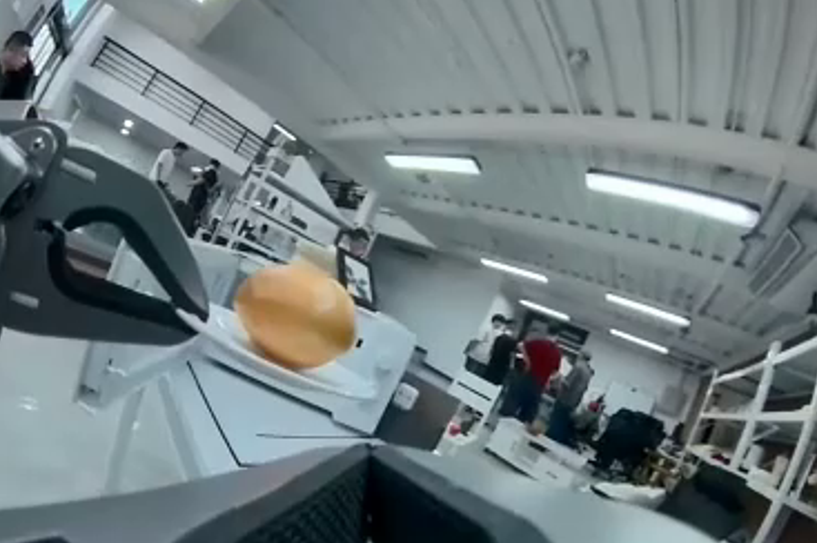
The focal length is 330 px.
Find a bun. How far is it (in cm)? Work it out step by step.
Position in the image: (297, 314)
Endpoints: (266, 267), (328, 364)
Size in the image = √((328 − 266)² + (364 − 267)²) = 115 px
Physical size ≈ 7.1 cm
Depth = focal length × physical size / size in the image = 330 × 7.1 / 115 = 20.4 cm
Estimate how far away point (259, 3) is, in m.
2.18
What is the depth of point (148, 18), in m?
2.36
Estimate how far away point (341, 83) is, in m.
3.03
